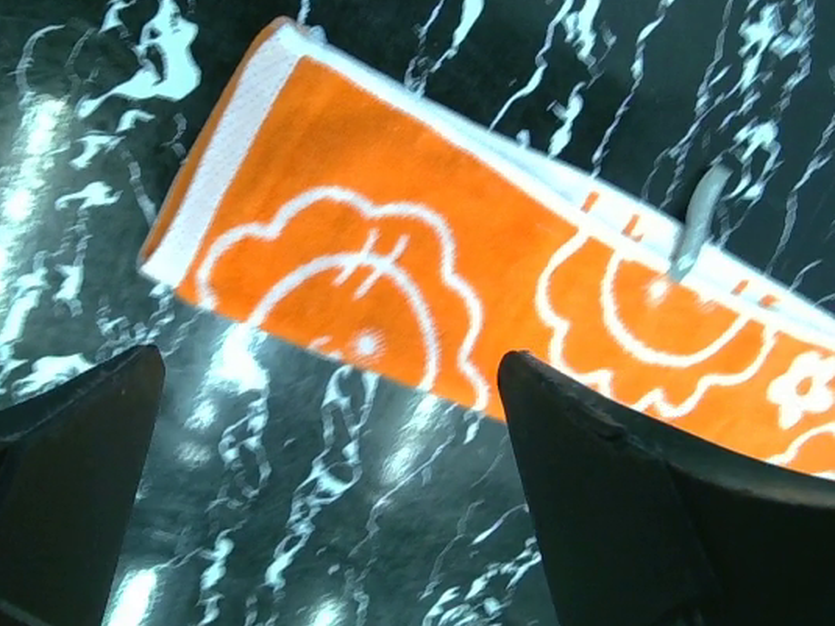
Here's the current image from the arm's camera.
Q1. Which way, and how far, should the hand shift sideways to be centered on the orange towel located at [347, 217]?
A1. 0.2 in to the right

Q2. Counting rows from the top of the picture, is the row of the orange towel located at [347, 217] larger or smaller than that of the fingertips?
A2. smaller

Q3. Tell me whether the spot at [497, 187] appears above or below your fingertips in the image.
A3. above

